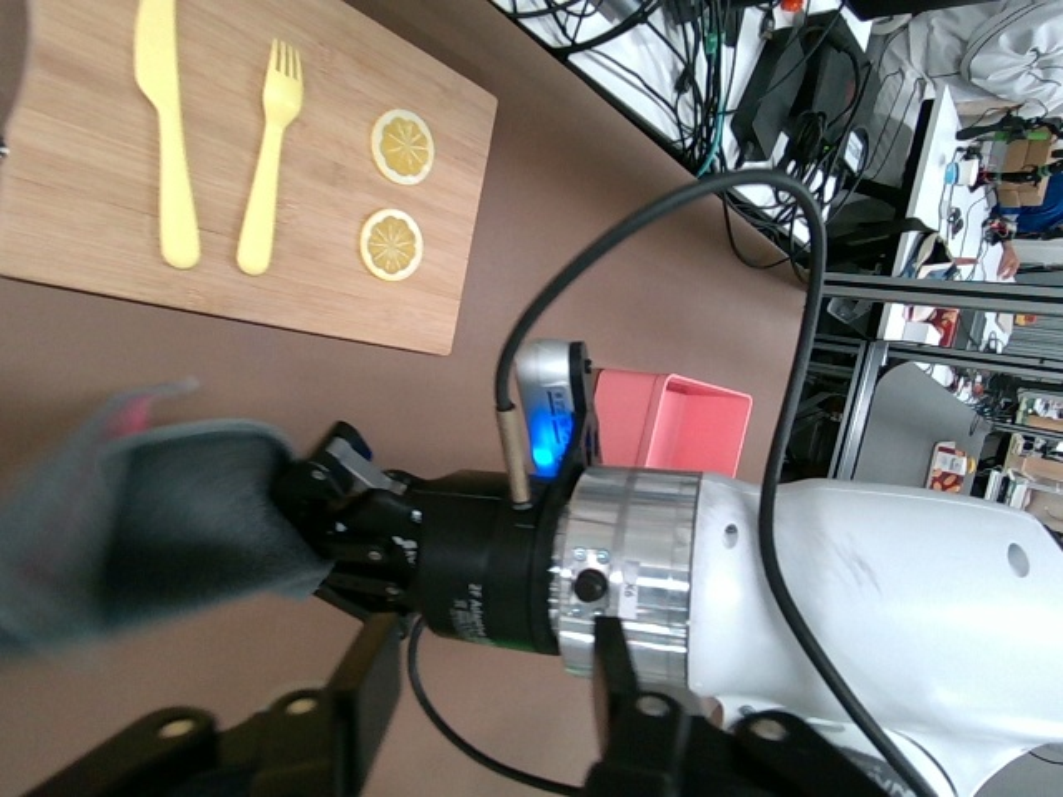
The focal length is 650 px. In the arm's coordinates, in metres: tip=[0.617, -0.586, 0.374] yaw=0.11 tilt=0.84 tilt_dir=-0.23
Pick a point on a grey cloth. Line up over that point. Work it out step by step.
Grey cloth: at (138, 527)
Spot straight below the gripper: (204, 453)
Gap right in the picture ≈ -0.032 m
Gap up in the picture ≈ -0.025 m
Picture right, in the arm's axes = (cos(yaw), sin(yaw)) = (cos(0.11), sin(0.11)) = (0.994, 0.110)
Picture up, in the arm's axes = (-sin(yaw), cos(yaw)) = (-0.110, 0.994)
Move = gap right × picture right + gap up × picture up = -0.032 × (0.994, 0.110) + (-0.025) × (-0.110, 0.994) = (-0.029, -0.028) m
Target = tip + move = (0.617, -0.586) + (-0.029, -0.028) = (0.588, -0.614) m
Distance to move = √((-0.029)² + (-0.028)²) = 0.040 m
Lined up to begin with (within 0.02 m)? 0.040 ≥ 0.02, so no
